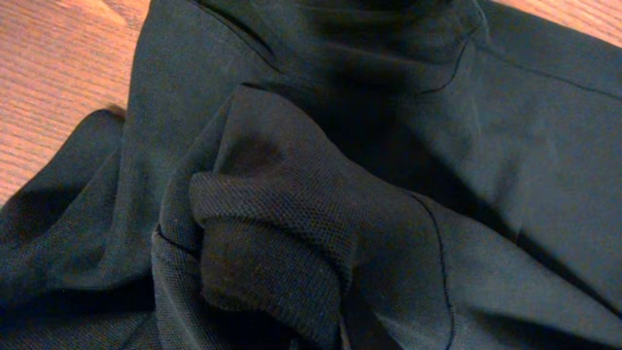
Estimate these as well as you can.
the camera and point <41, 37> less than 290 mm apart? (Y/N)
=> Y
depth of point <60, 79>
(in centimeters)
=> 16.2 cm
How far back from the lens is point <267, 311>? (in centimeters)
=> 7.1 cm
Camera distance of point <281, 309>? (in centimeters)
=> 6.9 cm
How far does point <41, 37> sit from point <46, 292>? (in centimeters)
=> 12.6 cm
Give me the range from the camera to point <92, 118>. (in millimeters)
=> 159 mm
